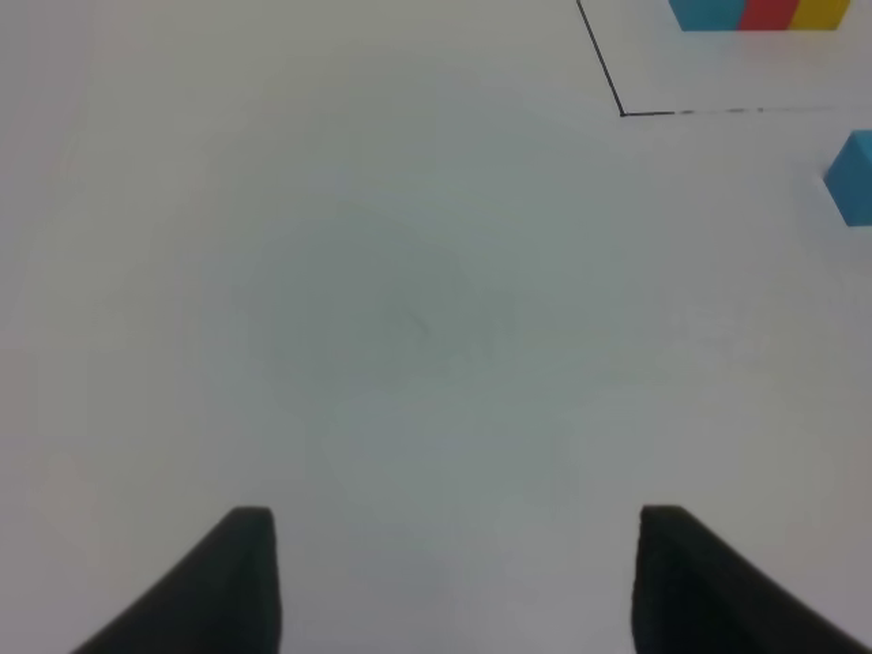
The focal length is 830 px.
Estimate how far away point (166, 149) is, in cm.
49.7
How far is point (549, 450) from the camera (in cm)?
39.9
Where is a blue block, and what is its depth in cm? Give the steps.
Pixel: (849, 177)
Opposite edges: (848, 141), (848, 224)
Size in the image = 224 − 141 = 83 px
Real size ≈ 4.9 cm
Distance = focal length × real size / size in the image = 830 × 4.9 / 83 = 49.0 cm
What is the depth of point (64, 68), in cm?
53.1
